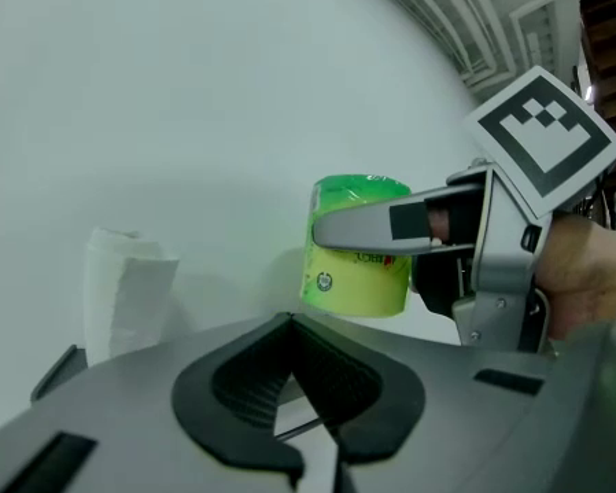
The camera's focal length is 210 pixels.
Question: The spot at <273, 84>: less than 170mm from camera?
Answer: no

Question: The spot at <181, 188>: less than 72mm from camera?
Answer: no

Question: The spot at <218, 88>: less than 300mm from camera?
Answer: yes

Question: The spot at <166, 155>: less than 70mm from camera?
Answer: no

